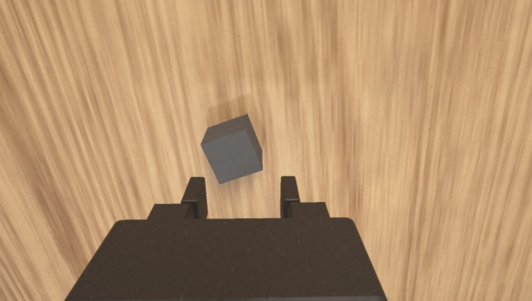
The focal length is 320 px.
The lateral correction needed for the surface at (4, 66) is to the left.
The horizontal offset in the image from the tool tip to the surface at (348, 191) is 3 inches to the right.
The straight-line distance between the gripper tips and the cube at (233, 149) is 2 inches.
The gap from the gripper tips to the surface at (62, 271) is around 10 inches.
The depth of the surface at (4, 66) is 9 inches.
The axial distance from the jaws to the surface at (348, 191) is 3 inches.
